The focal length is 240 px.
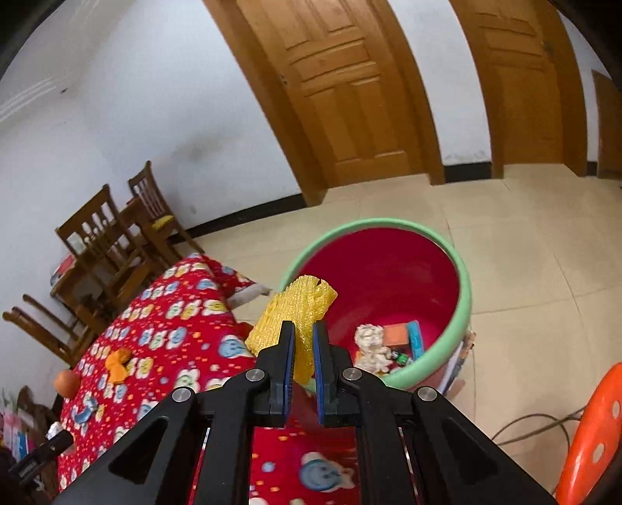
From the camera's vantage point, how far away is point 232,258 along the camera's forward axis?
1660 millimetres

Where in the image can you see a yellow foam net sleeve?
(290,315)

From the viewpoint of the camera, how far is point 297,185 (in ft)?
5.449

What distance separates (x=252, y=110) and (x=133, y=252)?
116.2 centimetres

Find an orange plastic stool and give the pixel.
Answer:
(595, 431)

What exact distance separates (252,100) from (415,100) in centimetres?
99.7

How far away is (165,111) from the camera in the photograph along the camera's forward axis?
1.385 m

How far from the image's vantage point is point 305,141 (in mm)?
1577

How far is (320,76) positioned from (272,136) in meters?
0.545

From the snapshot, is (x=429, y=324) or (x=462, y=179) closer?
(x=429, y=324)

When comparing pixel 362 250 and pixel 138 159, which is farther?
pixel 138 159

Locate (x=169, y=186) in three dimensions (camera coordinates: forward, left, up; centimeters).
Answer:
(194.0, 129.4, 75.3)

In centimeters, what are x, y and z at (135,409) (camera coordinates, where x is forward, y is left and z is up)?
(21.1, 22.1, -18.6)

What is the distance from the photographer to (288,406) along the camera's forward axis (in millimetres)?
66

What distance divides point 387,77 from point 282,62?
71.2 cm

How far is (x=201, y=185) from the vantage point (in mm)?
1859

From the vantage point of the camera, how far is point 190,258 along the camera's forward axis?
48.3 cm

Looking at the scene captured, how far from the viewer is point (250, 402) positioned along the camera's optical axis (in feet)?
0.210
